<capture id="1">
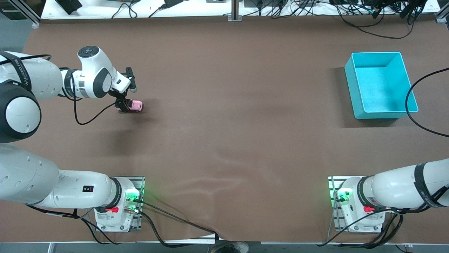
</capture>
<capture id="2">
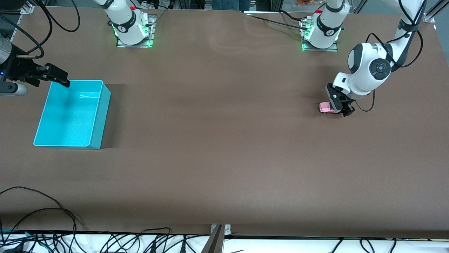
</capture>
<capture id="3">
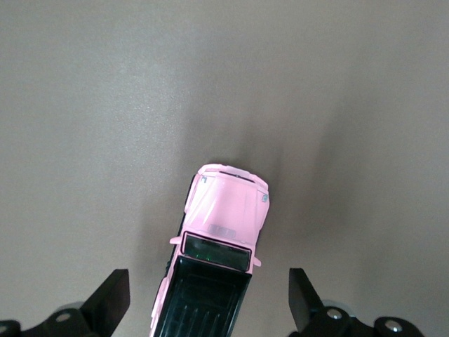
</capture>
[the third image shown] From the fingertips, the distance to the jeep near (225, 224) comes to 3.1 cm.
